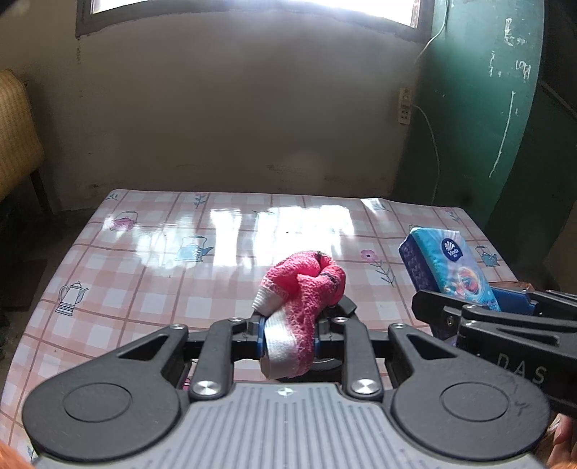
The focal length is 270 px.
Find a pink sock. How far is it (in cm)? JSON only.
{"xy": [307, 284], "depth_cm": 11.3}
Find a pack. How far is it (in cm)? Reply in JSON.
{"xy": [447, 267], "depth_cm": 13.3}
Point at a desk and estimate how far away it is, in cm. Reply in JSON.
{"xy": [144, 252], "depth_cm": 37.1}
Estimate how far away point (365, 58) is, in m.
0.794
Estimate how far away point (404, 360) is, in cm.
7.4
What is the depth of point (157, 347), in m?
0.083
